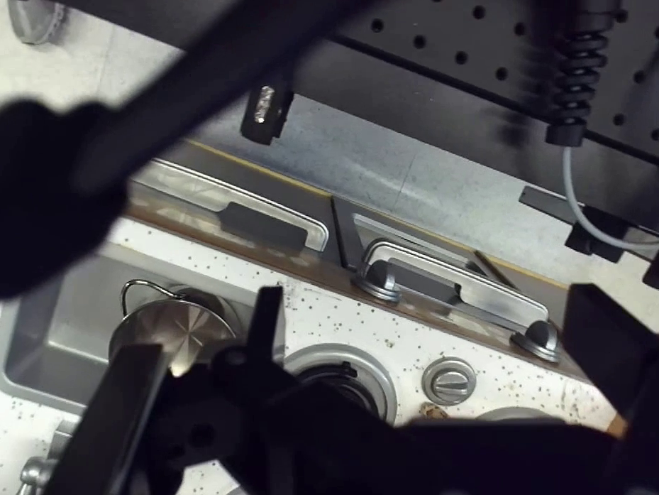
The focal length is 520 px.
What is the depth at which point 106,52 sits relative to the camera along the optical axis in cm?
105.0

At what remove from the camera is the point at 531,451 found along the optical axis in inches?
3.45

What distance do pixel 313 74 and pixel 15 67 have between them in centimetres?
99.9

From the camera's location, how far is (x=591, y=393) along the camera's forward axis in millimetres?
537

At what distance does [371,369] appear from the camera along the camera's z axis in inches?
20.52

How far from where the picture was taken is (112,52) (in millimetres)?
1050

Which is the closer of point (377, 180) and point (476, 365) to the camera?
point (476, 365)

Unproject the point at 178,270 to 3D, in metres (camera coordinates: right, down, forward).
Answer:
(-0.141, 0.021, 0.490)

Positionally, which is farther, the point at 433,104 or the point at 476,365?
the point at 476,365

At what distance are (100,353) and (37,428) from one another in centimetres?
9.1

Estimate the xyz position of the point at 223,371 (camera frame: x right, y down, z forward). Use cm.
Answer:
(-2.2, 2.6, 10.9)

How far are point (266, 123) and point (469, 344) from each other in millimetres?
335

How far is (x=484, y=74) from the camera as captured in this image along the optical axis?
0.31 metres

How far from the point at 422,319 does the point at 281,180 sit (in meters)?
0.65

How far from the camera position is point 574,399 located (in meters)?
0.54

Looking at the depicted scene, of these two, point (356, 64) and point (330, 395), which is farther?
point (356, 64)

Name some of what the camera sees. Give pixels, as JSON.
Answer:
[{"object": "stuffed animal", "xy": [433, 410]}]

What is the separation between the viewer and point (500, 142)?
332mm
